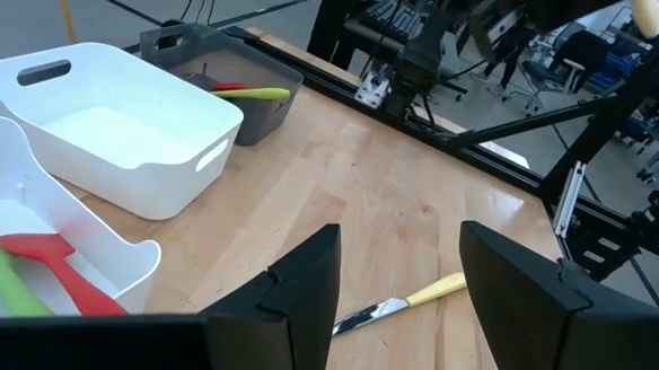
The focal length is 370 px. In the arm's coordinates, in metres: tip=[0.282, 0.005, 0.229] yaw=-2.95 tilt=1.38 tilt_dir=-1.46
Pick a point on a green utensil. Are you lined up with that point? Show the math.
Green utensil: at (24, 304)
Spot straight below the gripper: below the picture
Offset right in the picture ≈ -0.139 m
Offset up in the picture ≈ 0.042 m
Picture right, in the arm's axes = (cos(yaw), sin(yaw)) = (cos(-2.95), sin(-2.95)) = (-0.982, -0.190)
Picture up, in the arm's axes = (-sin(yaw), cos(yaw)) = (0.190, -0.982)
Move = offset right × picture right + offset up × picture up = -0.139 × (-0.982, -0.190) + 0.042 × (0.190, -0.982) = (0.144, -0.015) m
Target = tip + move = (0.282, 0.005) + (0.144, -0.015) = (0.426, -0.010) m
Distance to move = √(0.144² + (-0.015)²) = 0.145 m
Lined up (within 0.02 m)? 0.145 ≥ 0.02, so no
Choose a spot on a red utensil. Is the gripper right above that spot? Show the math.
Red utensil: at (46, 249)
Spot straight below the gripper: below the picture
Offset right in the picture ≈ -0.171 m
Offset up in the picture ≈ 0.102 m
Picture right, in the arm's axes = (cos(yaw), sin(yaw)) = (cos(-2.95), sin(-2.95)) = (-0.982, -0.190)
Picture up, in the arm's axes = (-sin(yaw), cos(yaw)) = (0.190, -0.982)
Move = offset right × picture right + offset up × picture up = -0.171 × (-0.982, -0.190) + 0.102 × (0.190, -0.982) = (0.187, -0.068) m
Target = tip + move = (0.282, 0.005) + (0.187, -0.068) = (0.469, -0.063) m
Distance to move = √(0.187² + (-0.068)²) = 0.199 m
Lined up (within 0.02 m)? 0.199 ≥ 0.02, so no
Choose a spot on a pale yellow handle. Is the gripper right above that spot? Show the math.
Pale yellow handle: at (453, 283)
Spot straight below the gripper: below the picture
Offset right in the picture ≈ 0.193 m
Offset up in the picture ≈ 0.214 m
Picture right, in the arm's axes = (cos(yaw), sin(yaw)) = (cos(-2.95), sin(-2.95)) = (-0.982, -0.190)
Picture up, in the arm's axes = (-sin(yaw), cos(yaw)) = (0.190, -0.982)
Move = offset right × picture right + offset up × picture up = 0.193 × (-0.982, -0.190) + 0.214 × (0.190, -0.982) = (-0.149, -0.247) m
Target = tip + move = (0.282, 0.005) + (-0.149, -0.247) = (0.133, -0.242) m
Distance to move = √((-0.149)² + (-0.247)²) = 0.288 m
Lined up (within 0.02 m)? 0.288 ≥ 0.02, so no
